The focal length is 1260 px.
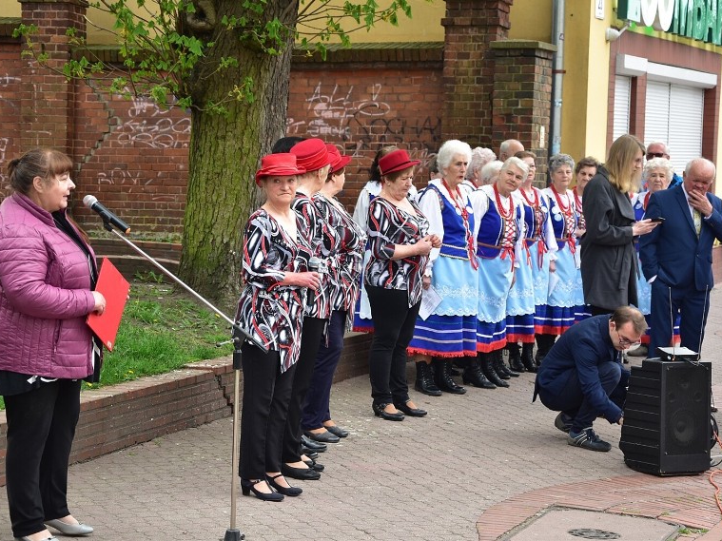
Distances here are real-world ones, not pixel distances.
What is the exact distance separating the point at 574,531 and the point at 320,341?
72.3 inches

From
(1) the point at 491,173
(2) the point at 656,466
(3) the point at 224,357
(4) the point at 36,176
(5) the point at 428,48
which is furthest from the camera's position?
(5) the point at 428,48

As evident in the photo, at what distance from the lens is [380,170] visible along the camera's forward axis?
30.5 feet

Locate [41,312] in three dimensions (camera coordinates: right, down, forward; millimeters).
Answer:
(-1436, 188, 5648)

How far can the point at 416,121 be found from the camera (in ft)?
51.2

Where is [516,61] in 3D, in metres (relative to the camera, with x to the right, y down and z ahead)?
(1.82, -2.45, 14.79)

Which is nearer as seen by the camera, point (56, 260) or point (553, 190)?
point (56, 260)

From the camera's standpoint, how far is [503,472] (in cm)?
790

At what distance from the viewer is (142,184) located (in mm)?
16608

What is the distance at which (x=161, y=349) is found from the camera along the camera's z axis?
30.0 feet

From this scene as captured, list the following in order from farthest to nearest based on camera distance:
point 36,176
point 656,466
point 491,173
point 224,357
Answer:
point 491,173 → point 224,357 → point 656,466 → point 36,176

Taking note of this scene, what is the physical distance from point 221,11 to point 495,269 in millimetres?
3363

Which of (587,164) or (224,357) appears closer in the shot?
(224,357)

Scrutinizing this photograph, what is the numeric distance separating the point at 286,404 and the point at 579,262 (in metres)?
5.65

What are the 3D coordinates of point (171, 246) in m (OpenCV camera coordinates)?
(-2.35, -0.30, 15.62)

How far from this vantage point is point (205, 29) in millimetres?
11289

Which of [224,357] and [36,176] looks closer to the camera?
[36,176]

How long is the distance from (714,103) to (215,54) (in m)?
12.4

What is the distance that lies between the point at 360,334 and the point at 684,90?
11.4 m

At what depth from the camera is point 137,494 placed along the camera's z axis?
6.96 meters

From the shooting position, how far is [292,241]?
22.7 feet

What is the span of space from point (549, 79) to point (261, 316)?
920 centimetres

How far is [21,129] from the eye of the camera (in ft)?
53.6
